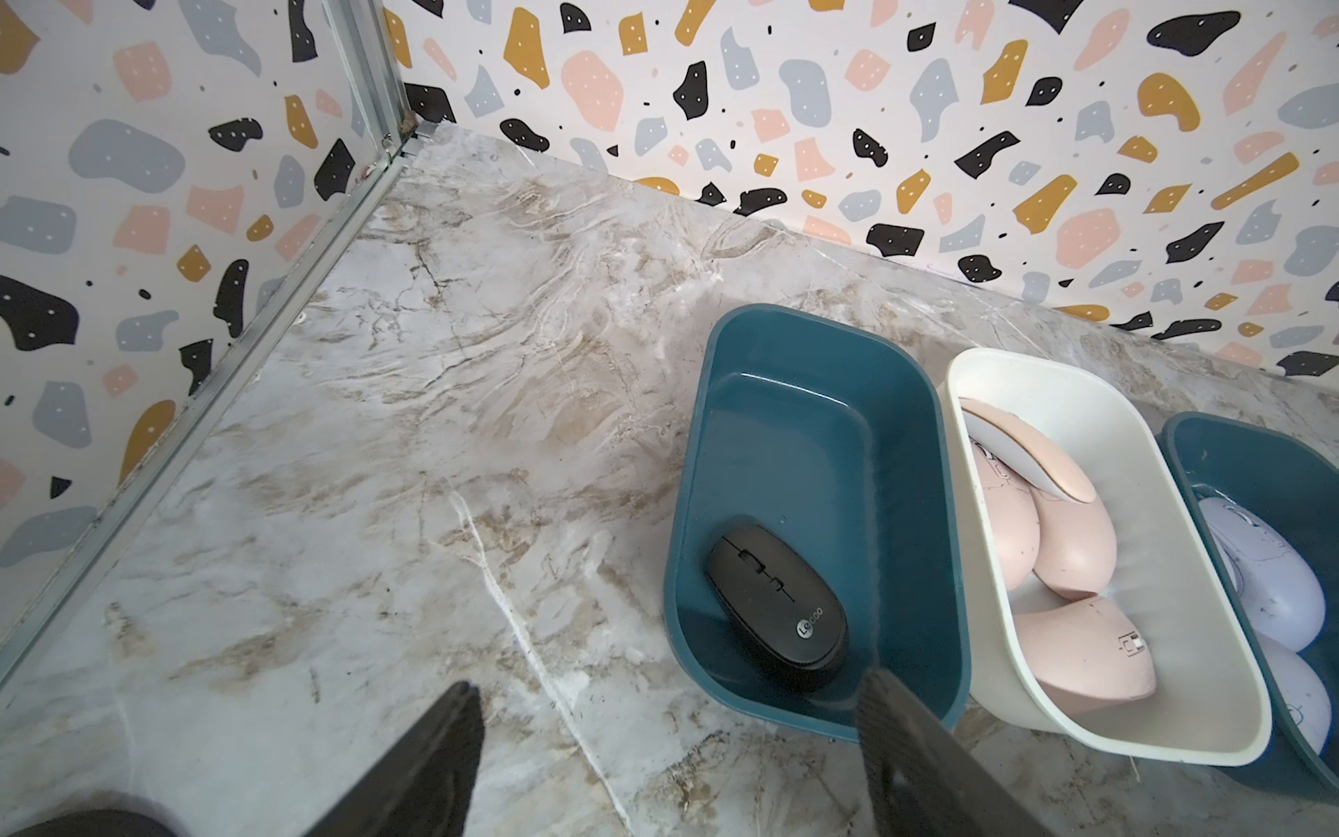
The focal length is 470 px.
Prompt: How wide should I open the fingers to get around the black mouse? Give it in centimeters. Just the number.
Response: 5.8

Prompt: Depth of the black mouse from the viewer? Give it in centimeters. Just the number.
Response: 27.4

